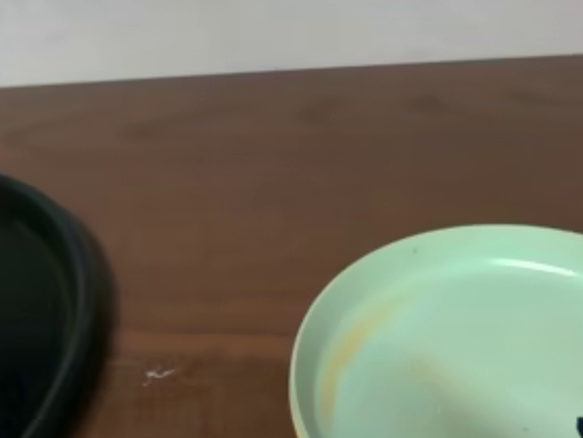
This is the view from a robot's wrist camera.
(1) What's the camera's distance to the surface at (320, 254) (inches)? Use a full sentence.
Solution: From the viewpoint of this photo, the surface at (320, 254) is 15.3 inches away.
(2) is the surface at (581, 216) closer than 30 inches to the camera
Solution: yes
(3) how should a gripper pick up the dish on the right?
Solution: pinch it by the rim and keep it level
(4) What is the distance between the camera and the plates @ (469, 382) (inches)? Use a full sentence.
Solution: The camera depth at the plates @ (469, 382) is 11.9 inches.
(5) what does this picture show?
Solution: a pale green plate and part of a dark round dish sit on a brown wooden surface with a whitish area behind it.
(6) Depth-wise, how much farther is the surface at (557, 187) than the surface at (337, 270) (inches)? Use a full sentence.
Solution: In this image, the surface at (557, 187) is behind the surface at (337, 270) by roughly 2.3 inches.
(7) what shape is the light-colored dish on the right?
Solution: round with a raised rim
